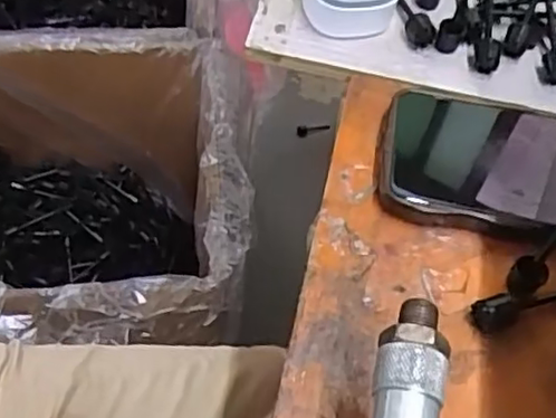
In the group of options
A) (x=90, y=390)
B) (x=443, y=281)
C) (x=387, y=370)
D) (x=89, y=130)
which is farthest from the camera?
(x=89, y=130)

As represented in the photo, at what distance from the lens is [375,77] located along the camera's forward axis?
1.350ft

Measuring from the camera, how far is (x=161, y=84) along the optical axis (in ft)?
2.584

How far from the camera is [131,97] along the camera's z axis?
0.801 m

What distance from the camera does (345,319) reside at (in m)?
0.323

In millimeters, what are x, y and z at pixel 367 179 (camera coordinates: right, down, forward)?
(46, -15, 367)

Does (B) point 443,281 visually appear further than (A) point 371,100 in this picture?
No

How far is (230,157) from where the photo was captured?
687 mm

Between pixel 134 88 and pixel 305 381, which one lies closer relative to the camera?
pixel 305 381

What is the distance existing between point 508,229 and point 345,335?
0.100 metres

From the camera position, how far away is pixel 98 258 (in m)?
0.861

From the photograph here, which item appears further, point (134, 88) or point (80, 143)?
point (80, 143)

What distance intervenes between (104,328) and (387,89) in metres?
0.330

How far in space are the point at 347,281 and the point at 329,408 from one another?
6.3 cm

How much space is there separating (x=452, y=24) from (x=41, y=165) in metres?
0.631

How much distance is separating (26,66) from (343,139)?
0.508m

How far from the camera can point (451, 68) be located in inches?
16.60

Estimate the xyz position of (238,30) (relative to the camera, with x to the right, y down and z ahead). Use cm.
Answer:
(-5.7, -25.3, 101.2)

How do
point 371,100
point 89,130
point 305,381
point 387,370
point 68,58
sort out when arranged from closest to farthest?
point 387,370
point 305,381
point 371,100
point 68,58
point 89,130

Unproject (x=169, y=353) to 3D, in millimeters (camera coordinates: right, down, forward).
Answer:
(-77, 102, 498)

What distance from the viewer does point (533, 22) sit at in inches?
17.15

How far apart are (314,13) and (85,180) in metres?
0.544

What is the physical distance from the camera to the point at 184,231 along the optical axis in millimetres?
958
